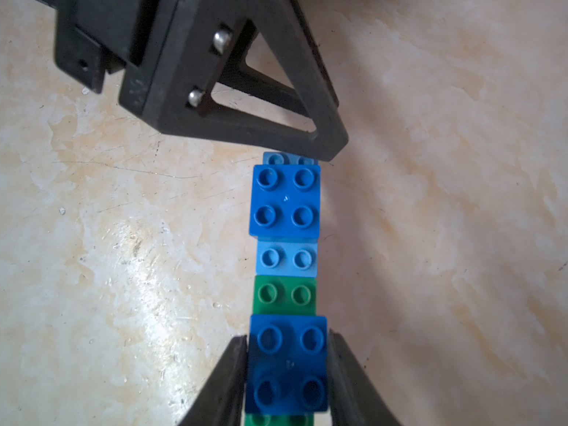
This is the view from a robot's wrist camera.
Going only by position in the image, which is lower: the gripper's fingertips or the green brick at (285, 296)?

the gripper's fingertips

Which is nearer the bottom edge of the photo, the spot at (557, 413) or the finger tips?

the spot at (557, 413)

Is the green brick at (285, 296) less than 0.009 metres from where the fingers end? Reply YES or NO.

NO

